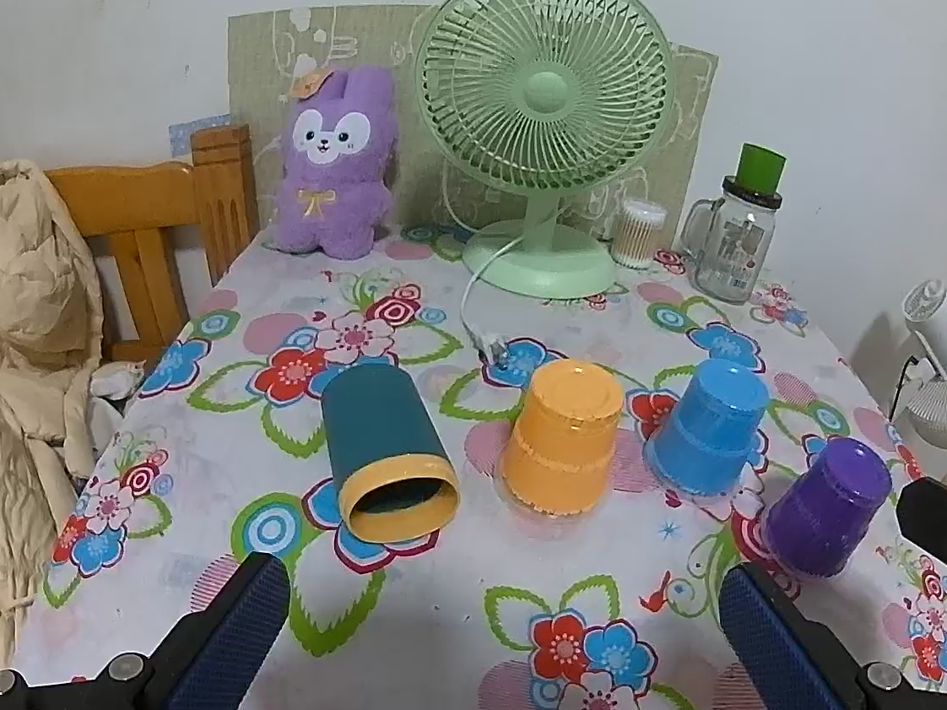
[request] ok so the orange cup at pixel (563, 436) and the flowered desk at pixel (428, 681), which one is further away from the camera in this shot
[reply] The orange cup
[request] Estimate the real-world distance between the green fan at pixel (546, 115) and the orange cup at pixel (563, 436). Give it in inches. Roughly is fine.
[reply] 10 in
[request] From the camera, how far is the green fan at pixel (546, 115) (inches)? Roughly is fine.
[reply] 14 in
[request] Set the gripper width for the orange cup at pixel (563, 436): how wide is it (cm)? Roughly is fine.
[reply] 6 cm
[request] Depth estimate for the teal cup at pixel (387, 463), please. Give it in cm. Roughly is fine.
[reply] 26 cm
